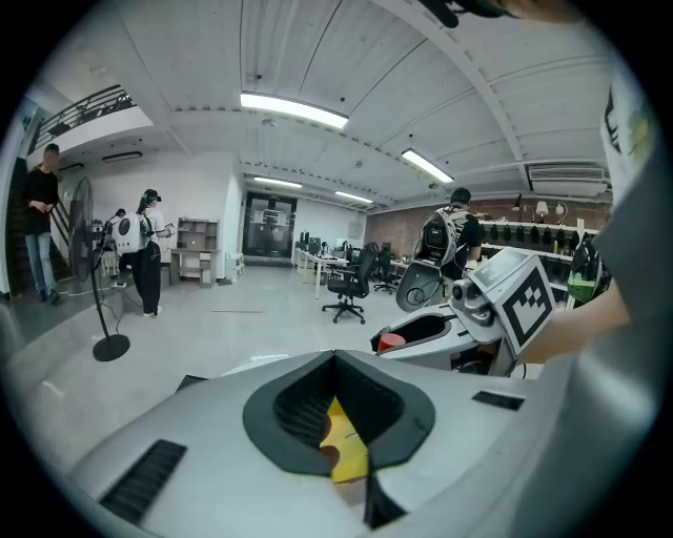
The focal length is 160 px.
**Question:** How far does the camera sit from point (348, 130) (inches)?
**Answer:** 82.8 inches

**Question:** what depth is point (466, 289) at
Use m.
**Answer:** 0.144 meters

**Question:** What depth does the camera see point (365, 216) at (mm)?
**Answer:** 5244 millimeters

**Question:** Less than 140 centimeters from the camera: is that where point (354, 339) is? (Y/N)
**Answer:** N

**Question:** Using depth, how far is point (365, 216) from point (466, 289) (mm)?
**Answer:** 5457 millimeters

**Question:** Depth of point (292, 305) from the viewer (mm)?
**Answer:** 2569 millimeters

